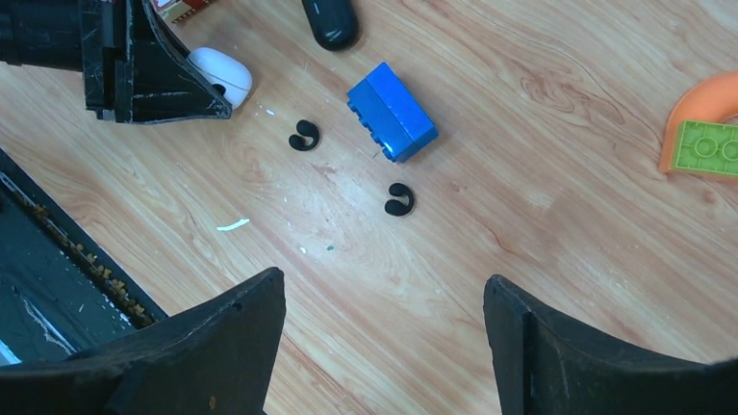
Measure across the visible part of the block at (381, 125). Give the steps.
True size ≈ 6.7 cm
Edges: (353, 88), (407, 158)
Size in pixels = √((407 − 353)² + (158 − 88)²) = 88 px
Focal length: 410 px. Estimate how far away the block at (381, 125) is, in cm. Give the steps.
Depth = focal length × true size ÷ size in pixels = 410 × 6.7 ÷ 88 = 31.2 cm
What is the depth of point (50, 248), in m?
0.42
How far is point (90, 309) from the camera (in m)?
0.41
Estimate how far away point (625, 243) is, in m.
0.31
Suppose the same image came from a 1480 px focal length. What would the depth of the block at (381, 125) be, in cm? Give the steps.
Depth = focal length × true size ÷ size in pixels = 1480 × 6.7 ÷ 88 = 112.7 cm
